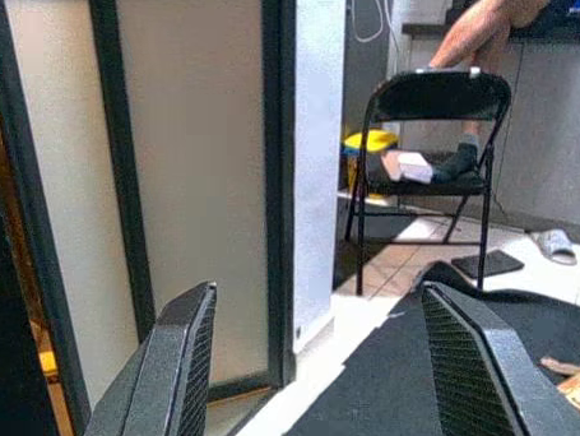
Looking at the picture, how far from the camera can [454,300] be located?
100 millimetres

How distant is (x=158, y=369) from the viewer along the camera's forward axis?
7.9cm

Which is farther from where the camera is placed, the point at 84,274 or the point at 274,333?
the point at 274,333

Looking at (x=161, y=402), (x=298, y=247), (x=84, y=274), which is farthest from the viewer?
(x=298, y=247)

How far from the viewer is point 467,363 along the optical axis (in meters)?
0.09

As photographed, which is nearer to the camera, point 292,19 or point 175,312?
point 175,312

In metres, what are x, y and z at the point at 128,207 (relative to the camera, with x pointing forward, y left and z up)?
(0.970, 0.309, 0.021)

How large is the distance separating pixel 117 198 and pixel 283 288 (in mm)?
436

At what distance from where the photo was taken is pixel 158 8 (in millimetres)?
891

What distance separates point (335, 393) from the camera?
1.26 meters

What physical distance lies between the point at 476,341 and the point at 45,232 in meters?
0.69

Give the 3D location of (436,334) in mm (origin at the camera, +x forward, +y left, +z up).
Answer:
(106, -30, -24)

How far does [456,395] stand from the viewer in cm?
9.3

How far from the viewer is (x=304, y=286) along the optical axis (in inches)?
49.71

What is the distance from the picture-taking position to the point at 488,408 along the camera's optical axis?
80mm

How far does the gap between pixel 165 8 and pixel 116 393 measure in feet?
3.04

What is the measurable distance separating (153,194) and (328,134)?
1.430ft

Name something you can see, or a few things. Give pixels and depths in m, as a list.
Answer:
- black folding chair (427,162): 1.624 m
